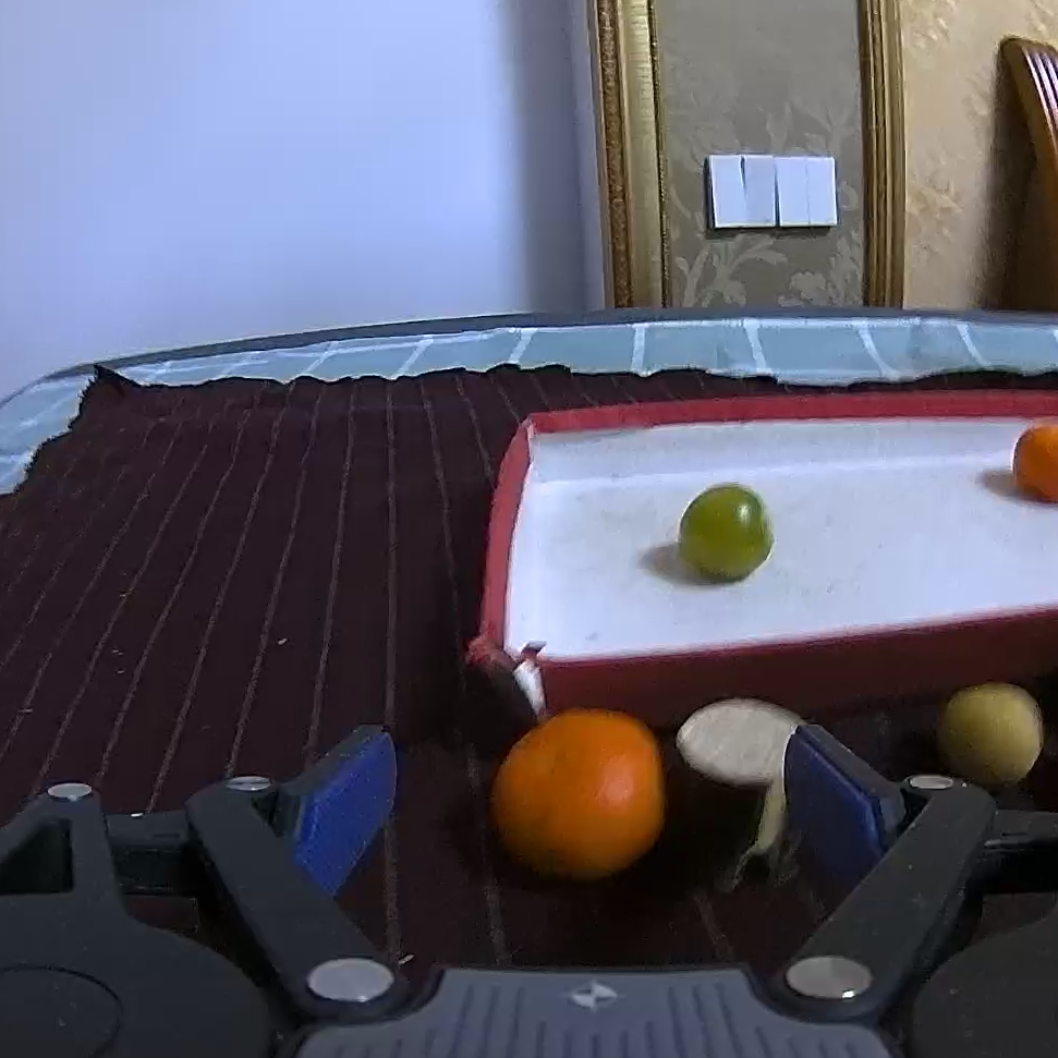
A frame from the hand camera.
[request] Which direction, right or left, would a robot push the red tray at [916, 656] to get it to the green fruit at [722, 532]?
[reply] Left
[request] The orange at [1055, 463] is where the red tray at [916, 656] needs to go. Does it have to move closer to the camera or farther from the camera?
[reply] Farther
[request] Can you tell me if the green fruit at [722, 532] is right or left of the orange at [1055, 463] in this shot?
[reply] Left
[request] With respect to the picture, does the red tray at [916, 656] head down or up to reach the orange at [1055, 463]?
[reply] Up
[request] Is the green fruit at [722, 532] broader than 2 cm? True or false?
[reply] True
